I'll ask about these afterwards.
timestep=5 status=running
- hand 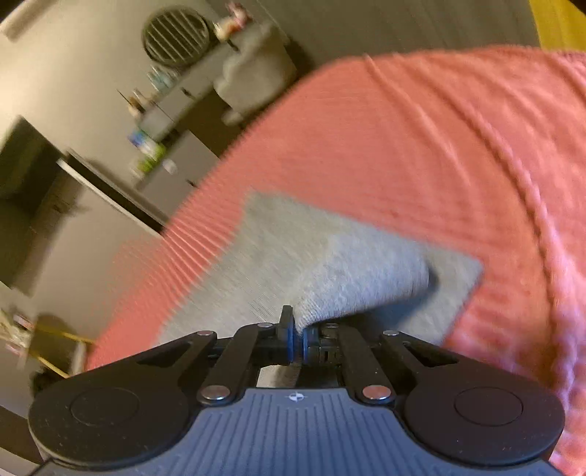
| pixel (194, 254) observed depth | 16.7 inches |
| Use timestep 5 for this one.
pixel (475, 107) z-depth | 10.3 inches |
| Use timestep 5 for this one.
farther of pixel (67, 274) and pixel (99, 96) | pixel (67, 274) |
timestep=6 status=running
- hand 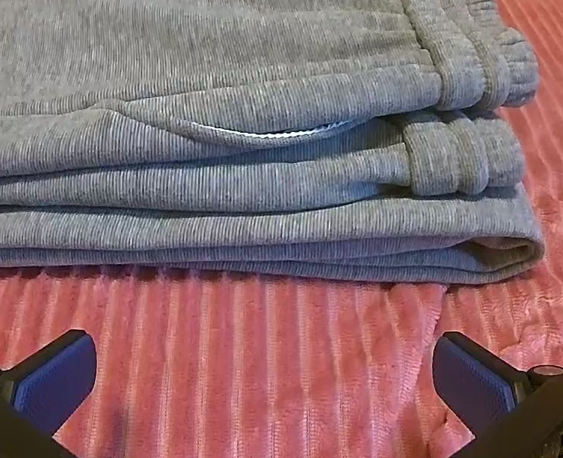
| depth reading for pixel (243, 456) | 7.6 inches |
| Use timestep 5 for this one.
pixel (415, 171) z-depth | 10.6 inches |
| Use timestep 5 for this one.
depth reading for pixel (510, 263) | 6.5 inches |
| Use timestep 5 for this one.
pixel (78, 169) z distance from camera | 45.3 inches |
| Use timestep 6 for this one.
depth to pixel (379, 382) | 8.3 inches |
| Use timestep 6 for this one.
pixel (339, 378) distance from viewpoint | 8.3 inches |
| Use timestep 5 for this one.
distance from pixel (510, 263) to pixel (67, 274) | 88.4 inches |
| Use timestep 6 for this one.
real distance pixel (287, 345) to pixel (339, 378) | 1.0 inches |
